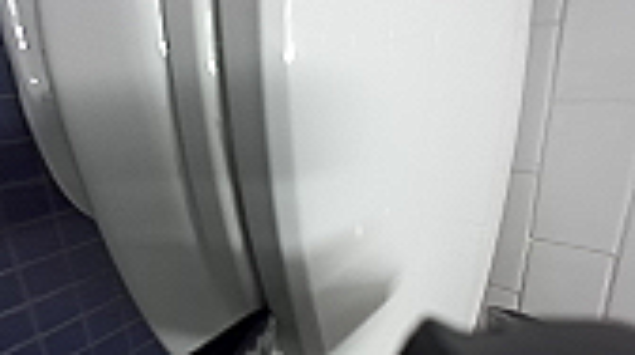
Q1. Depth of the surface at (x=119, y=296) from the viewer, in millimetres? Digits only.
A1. 523

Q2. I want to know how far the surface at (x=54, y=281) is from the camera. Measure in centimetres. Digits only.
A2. 45.6

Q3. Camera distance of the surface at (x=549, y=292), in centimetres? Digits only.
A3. 42.8

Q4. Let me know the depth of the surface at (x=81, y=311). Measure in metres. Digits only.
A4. 0.483

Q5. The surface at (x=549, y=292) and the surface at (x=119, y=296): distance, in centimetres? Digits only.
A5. 61.0

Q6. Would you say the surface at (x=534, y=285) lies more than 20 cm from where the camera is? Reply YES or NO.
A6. YES.

